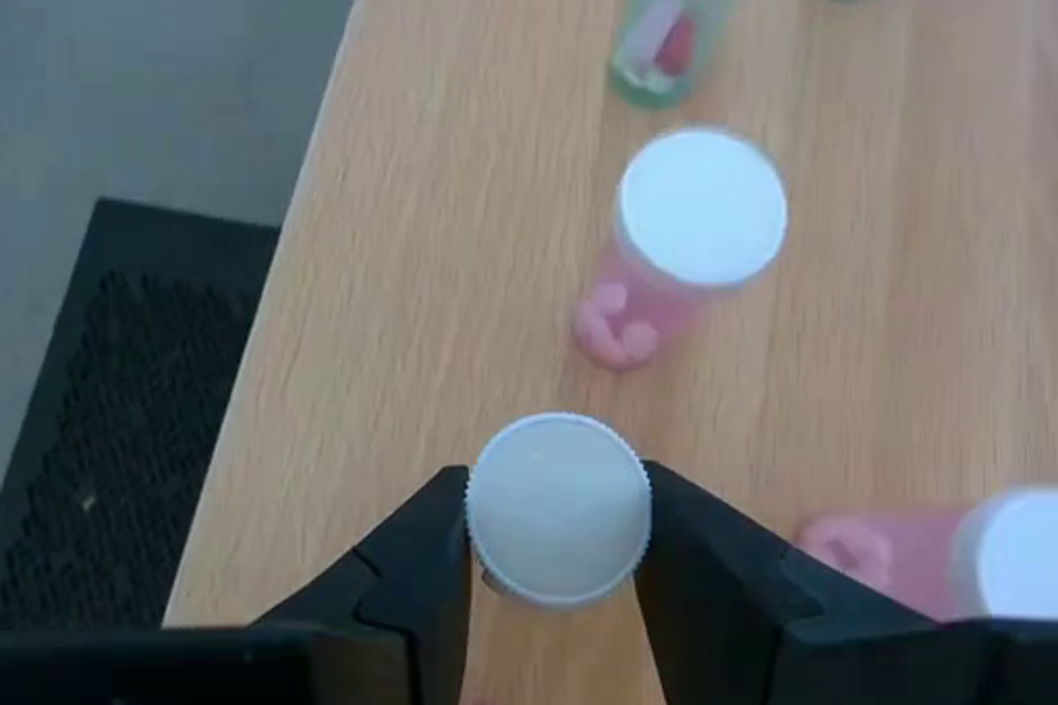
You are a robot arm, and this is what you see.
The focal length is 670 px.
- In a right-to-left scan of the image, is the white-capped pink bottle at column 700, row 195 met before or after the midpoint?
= before
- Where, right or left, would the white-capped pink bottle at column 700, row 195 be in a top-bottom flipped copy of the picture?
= right
